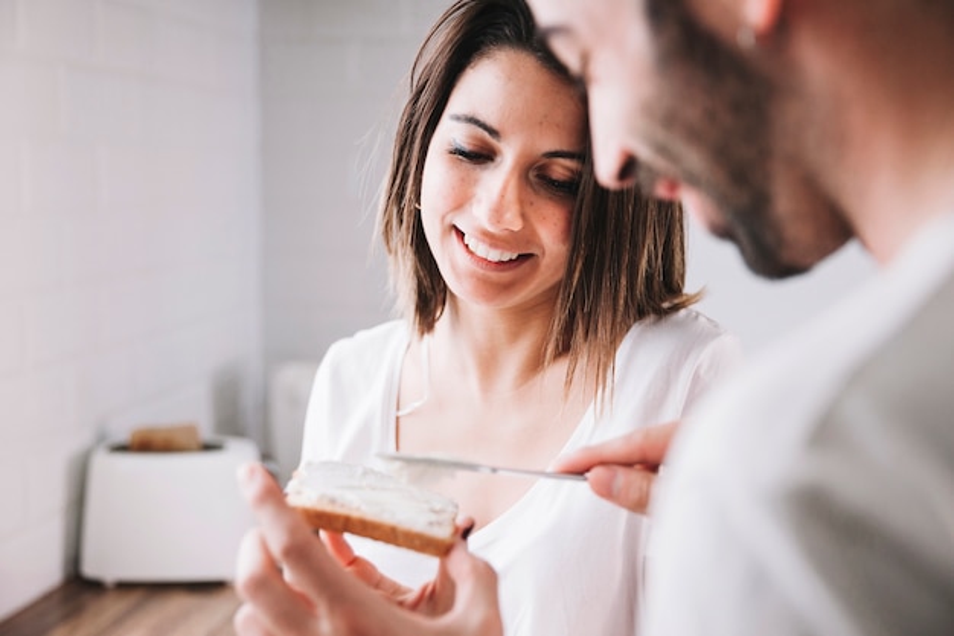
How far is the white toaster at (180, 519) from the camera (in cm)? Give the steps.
Endpoints: (83, 515), (249, 515)
True size ~ 27.9 cm
Apparent size = 249 - 83 = 166 px
Focal length ~ 1200 px
Depth = focal length * true size / apparent size = 1200 * 27.9 / 166 = 201.7 cm
